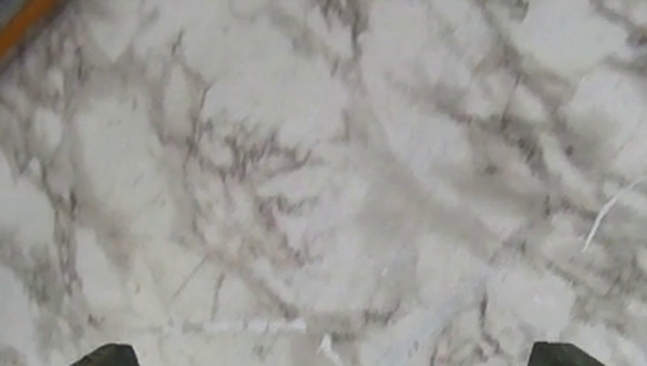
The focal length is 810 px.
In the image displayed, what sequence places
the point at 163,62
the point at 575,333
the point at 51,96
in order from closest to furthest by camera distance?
1. the point at 575,333
2. the point at 163,62
3. the point at 51,96

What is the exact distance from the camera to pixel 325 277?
1.278 ft

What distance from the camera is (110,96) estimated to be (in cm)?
53.0

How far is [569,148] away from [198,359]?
209mm

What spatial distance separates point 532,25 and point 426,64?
5.5 cm

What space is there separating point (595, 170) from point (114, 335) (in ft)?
0.881

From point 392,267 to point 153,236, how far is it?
0.155 meters

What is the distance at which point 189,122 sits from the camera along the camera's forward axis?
48.3 centimetres

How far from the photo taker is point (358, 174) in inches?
15.92

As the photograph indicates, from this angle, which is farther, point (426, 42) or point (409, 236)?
point (426, 42)

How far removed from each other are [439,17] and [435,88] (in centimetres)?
4.2

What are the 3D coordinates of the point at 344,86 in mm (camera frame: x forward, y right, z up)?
(432, 11, 49)

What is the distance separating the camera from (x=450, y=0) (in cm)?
41.9

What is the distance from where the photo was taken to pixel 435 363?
0.342 meters

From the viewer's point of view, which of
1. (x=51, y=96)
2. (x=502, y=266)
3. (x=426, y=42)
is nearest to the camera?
(x=502, y=266)

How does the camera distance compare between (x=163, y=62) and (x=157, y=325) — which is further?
(x=163, y=62)

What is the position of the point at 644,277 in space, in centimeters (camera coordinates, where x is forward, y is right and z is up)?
(31.1, 12.7, -3.7)

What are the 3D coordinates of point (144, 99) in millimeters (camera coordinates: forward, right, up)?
(513, -110, 50)

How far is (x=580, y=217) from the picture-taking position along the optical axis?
33.5cm

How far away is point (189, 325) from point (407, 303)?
125mm

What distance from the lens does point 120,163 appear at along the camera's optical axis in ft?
1.641

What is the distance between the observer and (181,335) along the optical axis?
1.379 feet
